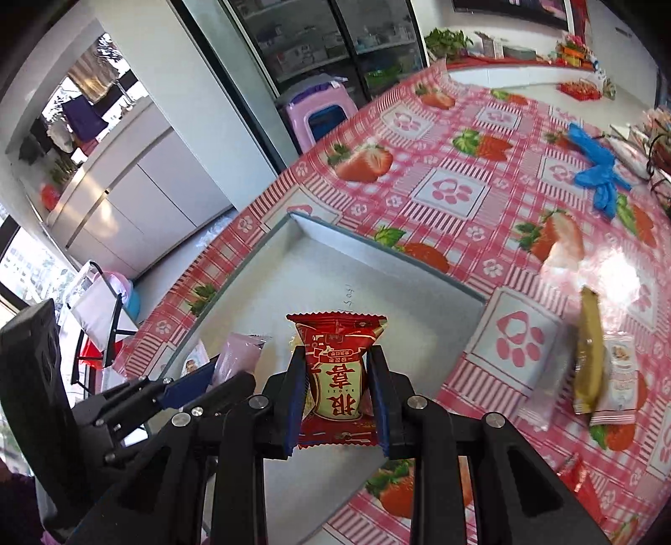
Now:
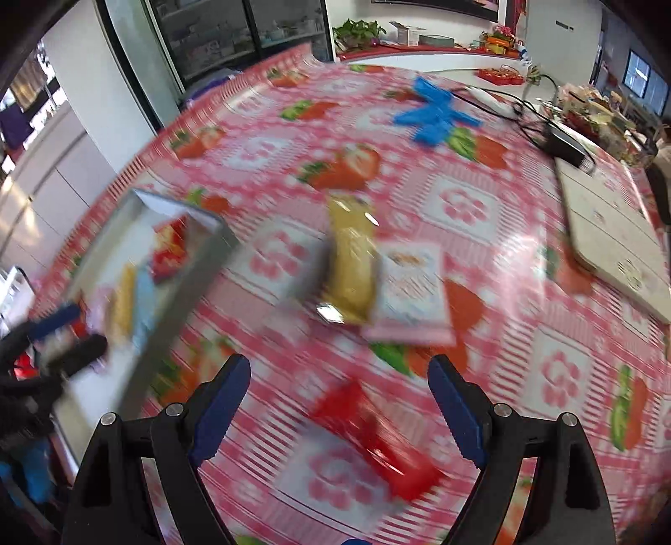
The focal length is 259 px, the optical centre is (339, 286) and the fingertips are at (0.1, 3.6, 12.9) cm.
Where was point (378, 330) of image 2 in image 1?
[604, 418]
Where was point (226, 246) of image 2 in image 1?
[473, 324]
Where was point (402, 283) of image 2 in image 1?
[620, 377]
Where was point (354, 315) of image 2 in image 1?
[588, 405]
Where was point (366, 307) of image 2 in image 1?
[597, 399]
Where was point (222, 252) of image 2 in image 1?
[471, 333]
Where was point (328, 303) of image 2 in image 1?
[574, 397]
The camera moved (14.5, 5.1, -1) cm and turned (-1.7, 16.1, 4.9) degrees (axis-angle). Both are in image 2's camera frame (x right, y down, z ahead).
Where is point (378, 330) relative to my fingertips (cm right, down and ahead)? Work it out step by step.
Same point in image 1: (604, 418)
Lens distortion: too large to triangulate
Estimated depth ≈ 15.8 cm
Right of the camera = (x − centre x) × depth ÷ focal length = (378 − 339) × 15.8 ÷ 259 = 2.4 cm
Down from the camera = (y − centre y) × depth ÷ focal length = (330 − 286) × 15.8 ÷ 259 = 2.7 cm
From the fingertips = (right, down, depth) − fingertips = (2.4, 2.7, 15.8) − (0.1, 3.6, 12.9) = (2.3, -0.9, 2.9) cm
If I closed now, would that point be between the fingertips? no
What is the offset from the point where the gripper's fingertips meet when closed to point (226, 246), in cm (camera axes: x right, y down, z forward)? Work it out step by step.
Same point in image 1: (473, 324)
Lens distortion: too large to triangulate
Estimated depth ≈ 20.1 cm
Right of the camera ≈ -9.4 cm
Down from the camera ≈ -3.4 cm
From the fingertips = (right, down, depth) − fingertips = (-9.4, -3.4, 20.1) − (0.1, 3.6, 12.9) = (-9.5, -7.0, 7.2) cm
If I closed now, would that point be between the fingertips? no
